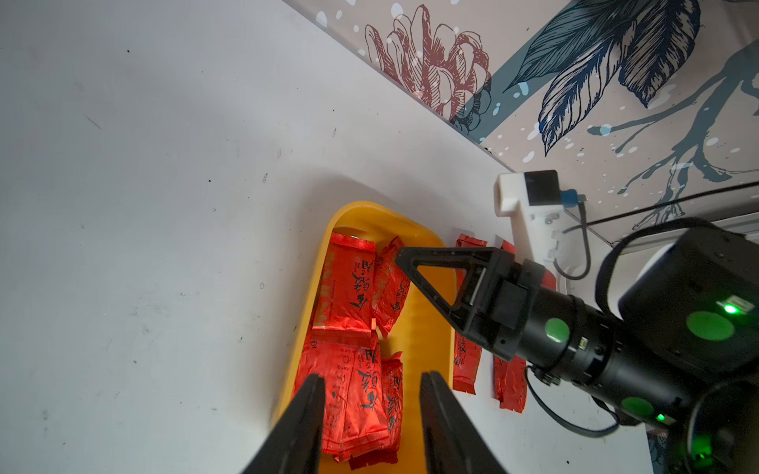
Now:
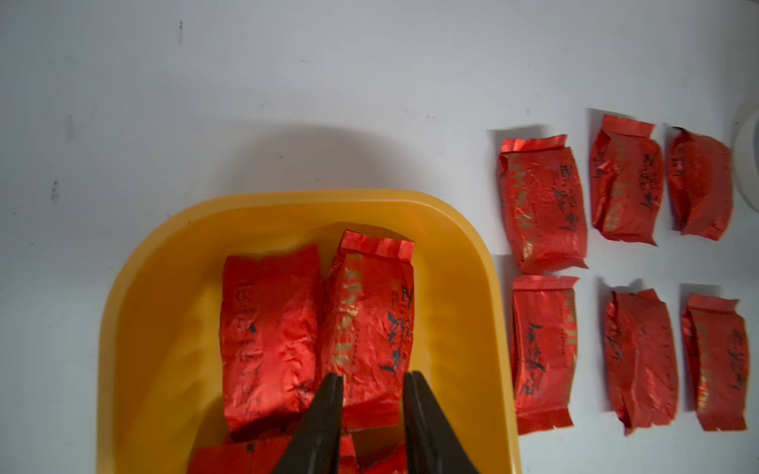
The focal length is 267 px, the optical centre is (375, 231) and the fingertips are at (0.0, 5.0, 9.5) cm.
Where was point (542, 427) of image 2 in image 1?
[461, 389]
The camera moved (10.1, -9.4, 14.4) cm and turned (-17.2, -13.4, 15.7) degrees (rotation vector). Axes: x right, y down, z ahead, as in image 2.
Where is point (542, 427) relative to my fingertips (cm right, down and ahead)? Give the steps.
Match in image 1: (461, 389)
Lens distortion: small
Without the rotation = (461, 389) rotated by (17.2, 13.4, -15.7) degrees = (553, 271)
Parallax in y = 271 − 427 = -156 px
Pixels from centre = 271 − 231 = 40 px
Depth = (focal length × move down − pixels from centre × move ahead) / parallax = (267 × (-9.4) − 40 × 14.4) / (-156) = (-2509.8 − 576) / (-156) = -3085.8 / (-156) = 19.8 cm
Right of the camera ≈ 12.5 cm
Down from the camera ≈ 13.7 cm
Offset = (right, down, depth) − fingertips = (12.5, 13.7, 19.8) − (0.0, 5.0, 9.5) = (12.5, 8.7, 10.3) cm
Would closing now pinch that exact spot? no
